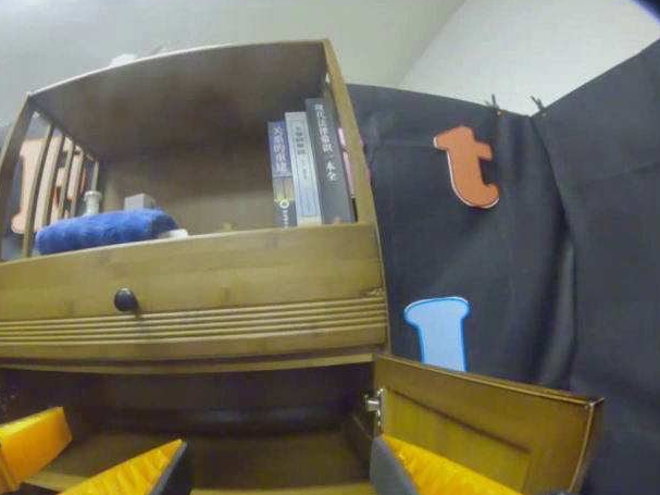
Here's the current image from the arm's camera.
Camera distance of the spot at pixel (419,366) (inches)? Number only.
9.2
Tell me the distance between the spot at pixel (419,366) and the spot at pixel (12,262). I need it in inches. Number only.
16.8
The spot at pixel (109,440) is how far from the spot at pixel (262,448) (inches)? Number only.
9.9
